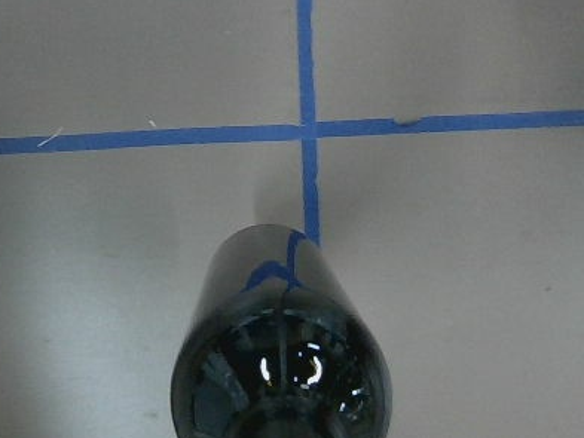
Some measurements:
> In the actual world, the spot at x=293, y=434 is how far from the spot at x=344, y=265? In mm, please. Number only.
281
> What distance separates the spot at x=161, y=137 from the spot at x=546, y=140? In mm, please. Number only.
242
> What distance separates the spot at x=578, y=158 from the camera? In mm, please. Number only.
448
> Estimate the camera's range to the spot at x=404, y=129. In mm, please. Number only.
438
> camera to the spot at x=161, y=137 distance pls
In mm, please. Number only.
426
> The spot at x=292, y=31 or the spot at x=293, y=434, farther from camera?
spot at x=292, y=31
